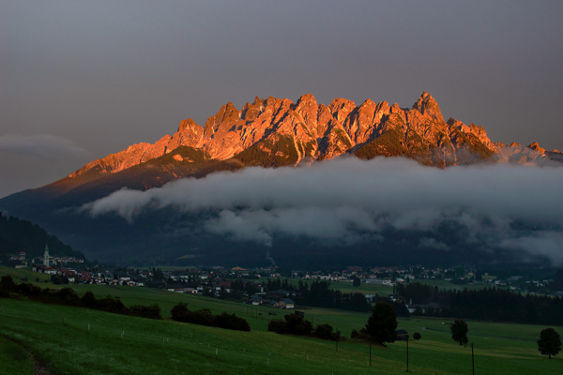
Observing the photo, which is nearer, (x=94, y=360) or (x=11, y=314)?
(x=94, y=360)

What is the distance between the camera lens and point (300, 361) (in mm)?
73625

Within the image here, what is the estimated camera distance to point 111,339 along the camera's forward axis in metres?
58.4

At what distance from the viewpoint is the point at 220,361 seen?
59.5m

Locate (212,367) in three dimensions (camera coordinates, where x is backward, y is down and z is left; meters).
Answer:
(-54.50, 17.72, 6.80)

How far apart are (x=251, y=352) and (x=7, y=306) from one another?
1350 inches

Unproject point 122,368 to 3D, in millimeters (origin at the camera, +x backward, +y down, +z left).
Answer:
(-45656, 15000, 13139)

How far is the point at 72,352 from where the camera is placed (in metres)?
48.0

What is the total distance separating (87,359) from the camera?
46.3 meters

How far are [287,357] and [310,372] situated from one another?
1553cm

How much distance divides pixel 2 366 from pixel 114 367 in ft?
28.5

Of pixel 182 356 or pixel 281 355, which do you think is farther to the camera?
pixel 281 355

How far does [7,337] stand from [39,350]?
477 centimetres

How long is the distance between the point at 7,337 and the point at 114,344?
10.4m

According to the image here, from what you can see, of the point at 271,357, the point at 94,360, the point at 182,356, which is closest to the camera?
the point at 94,360

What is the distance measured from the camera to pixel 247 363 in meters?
60.7

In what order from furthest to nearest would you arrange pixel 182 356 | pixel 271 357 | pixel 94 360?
pixel 271 357
pixel 182 356
pixel 94 360

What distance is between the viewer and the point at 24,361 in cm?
4309

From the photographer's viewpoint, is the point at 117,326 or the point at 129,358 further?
the point at 117,326

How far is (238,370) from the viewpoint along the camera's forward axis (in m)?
55.6

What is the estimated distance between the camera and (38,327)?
57.5 metres

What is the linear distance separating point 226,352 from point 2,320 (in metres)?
26.1

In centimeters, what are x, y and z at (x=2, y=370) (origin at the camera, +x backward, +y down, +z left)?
(-3878, 1287, 1959)
